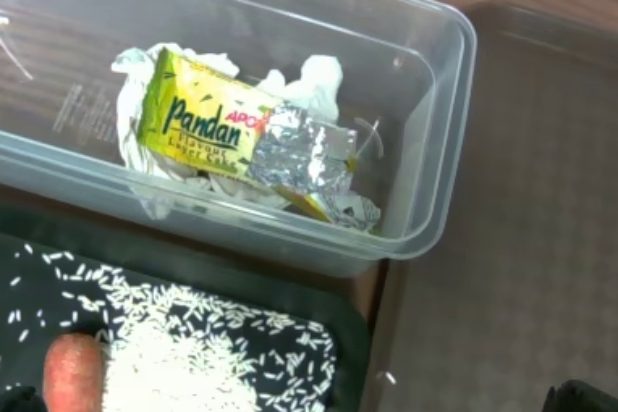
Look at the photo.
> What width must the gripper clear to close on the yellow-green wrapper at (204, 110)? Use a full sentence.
The yellow-green wrapper at (204, 110) is approximately 2.4 in in width.
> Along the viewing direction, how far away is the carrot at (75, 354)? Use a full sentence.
In camera coordinates, the carrot at (75, 354) has a depth of 10.1 in.
